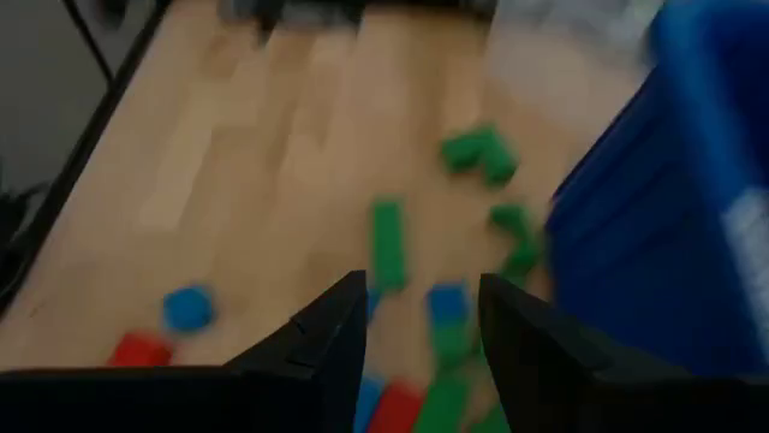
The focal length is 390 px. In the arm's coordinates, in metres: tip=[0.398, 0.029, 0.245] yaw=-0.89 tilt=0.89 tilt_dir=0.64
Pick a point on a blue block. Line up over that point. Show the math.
Blue block: at (188, 307)
Going straight down, the gripper lands at: (385, 387)
Gap right in the picture ~ -0.161 m
Gap up in the picture ~ 0.056 m
Picture right, in the arm's axes = (cos(yaw), sin(yaw)) = (cos(-0.89), sin(-0.89)) = (0.629, -0.777)
Picture up, in the arm's axes = (-sin(yaw), cos(yaw)) = (0.777, 0.629)
Move = gap right * picture right + gap up * picture up = -0.161 * (0.629, -0.777) + 0.056 * (0.777, 0.629) = (-0.058, 0.160) m
New position = tip + move = (0.398, 0.029) + (-0.058, 0.160) = (0.340, 0.189) m
Length of the move = sqrt((-0.058)**2 + 0.160**2) = 0.170 m
Lined up to begin with (within 0.02 m)? 0.170 >= 0.02, so no
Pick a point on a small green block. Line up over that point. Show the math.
Small green block: at (441, 413)
Going straight down, the gripper lands at: (385, 387)
Gap right in the picture ~ 0.044 m
Gap up in the picture ~ -0.017 m
Picture right, in the arm's axes = (cos(yaw), sin(yaw)) = (cos(-0.89), sin(-0.89)) = (0.629, -0.777)
Picture up, in the arm's axes = (-sin(yaw), cos(yaw)) = (0.777, 0.629)
Move = gap right * picture right + gap up * picture up = 0.044 * (0.629, -0.777) + (-0.017) * (0.777, 0.629) = (0.014, -0.045) m
New position = tip + move = (0.398, 0.029) + (0.014, -0.045) = (0.412, -0.016) m
Length of the move = sqrt(0.014**2 + (-0.045)**2) = 0.047 m
Lined up to begin with (within 0.02 m)? 0.047 >= 0.02, so no
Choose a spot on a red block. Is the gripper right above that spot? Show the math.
Red block: at (142, 350)
Going straight down, the gripper lands at: (385, 387)
Gap right in the picture ~ -0.189 m
Gap up in the picture ~ 0.021 m
Picture right, in the arm's axes = (cos(yaw), sin(yaw)) = (cos(-0.89), sin(-0.89)) = (0.629, -0.777)
Picture up, in the arm's axes = (-sin(yaw), cos(yaw)) = (0.777, 0.629)
Move = gap right * picture right + gap up * picture up = -0.189 * (0.629, -0.777) + 0.021 * (0.777, 0.629) = (-0.103, 0.160) m
New position = tip + move = (0.398, 0.029) + (-0.103, 0.160) = (0.295, 0.189) m
Length of the move = sqrt((-0.103)**2 + 0.160**2) = 0.190 m
Lined up (within 0.02 m)? 0.190 >= 0.02, so no
